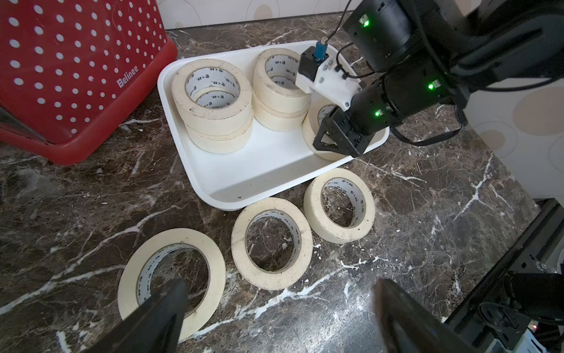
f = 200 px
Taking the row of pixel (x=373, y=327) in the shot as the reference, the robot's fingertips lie above it.
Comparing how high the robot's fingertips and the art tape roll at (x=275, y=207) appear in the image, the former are lower.
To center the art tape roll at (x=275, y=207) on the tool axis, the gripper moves 7 mm left and 83 mm down.
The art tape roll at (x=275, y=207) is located 198 mm from the end effector's fingertips.
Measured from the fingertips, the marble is 323 mm away.
